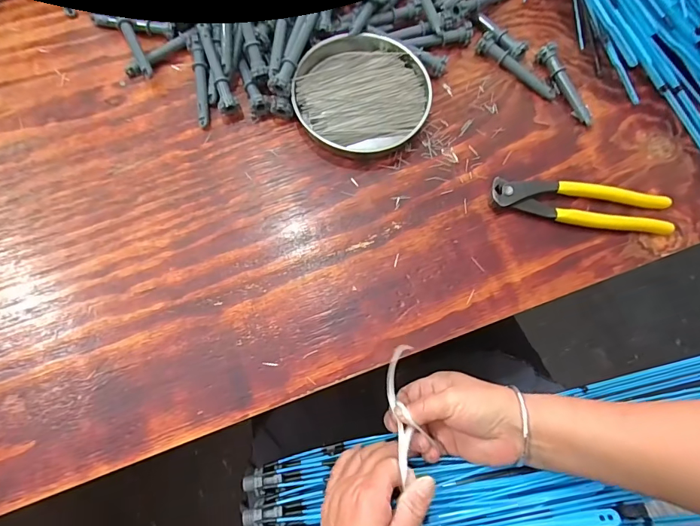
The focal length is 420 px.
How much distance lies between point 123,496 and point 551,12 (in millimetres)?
1173

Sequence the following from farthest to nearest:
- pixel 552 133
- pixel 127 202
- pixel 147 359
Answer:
pixel 552 133 → pixel 127 202 → pixel 147 359

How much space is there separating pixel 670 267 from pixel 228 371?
4.030 feet

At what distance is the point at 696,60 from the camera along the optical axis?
416mm

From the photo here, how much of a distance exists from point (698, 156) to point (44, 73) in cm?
66.1

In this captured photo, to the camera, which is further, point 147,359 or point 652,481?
point 147,359

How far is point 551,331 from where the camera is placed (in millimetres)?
1134

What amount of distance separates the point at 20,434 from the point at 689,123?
0.655 metres

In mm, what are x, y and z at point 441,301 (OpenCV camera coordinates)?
(80, 33, 368)

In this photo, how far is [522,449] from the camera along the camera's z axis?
0.318 metres

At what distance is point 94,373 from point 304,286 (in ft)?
0.594

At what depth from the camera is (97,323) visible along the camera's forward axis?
35.1cm

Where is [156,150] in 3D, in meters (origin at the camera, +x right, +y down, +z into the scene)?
(-0.185, -0.107, 0.400)

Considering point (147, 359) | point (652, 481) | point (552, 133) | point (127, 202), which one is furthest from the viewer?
point (552, 133)

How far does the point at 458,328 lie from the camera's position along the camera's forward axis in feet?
1.183

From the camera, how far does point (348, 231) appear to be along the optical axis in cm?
38.5

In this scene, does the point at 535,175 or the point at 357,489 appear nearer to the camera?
the point at 357,489

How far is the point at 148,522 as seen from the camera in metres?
0.912

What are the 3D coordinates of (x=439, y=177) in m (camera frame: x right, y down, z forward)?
(0.086, -0.083, 0.405)

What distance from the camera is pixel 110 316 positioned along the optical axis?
35.1cm

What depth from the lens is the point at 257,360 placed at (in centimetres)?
34.5

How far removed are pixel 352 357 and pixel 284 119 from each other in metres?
0.241
